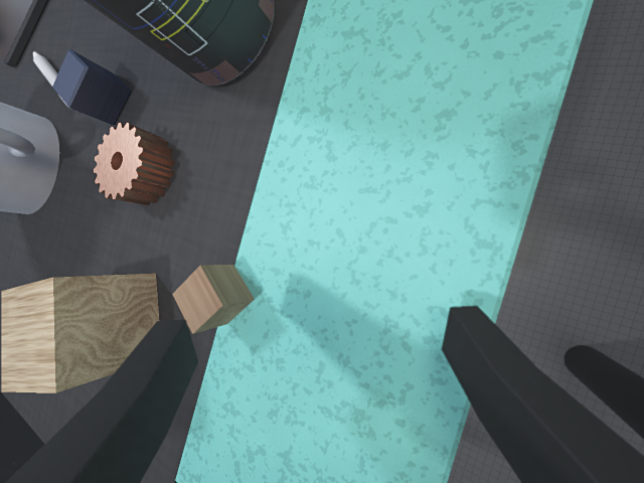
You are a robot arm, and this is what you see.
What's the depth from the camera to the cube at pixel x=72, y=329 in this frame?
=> about 0.135 m
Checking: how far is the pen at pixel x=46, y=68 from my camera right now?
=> about 0.234 m
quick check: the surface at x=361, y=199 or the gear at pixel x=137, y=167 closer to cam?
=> the surface at x=361, y=199
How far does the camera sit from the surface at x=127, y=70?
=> about 0.203 m
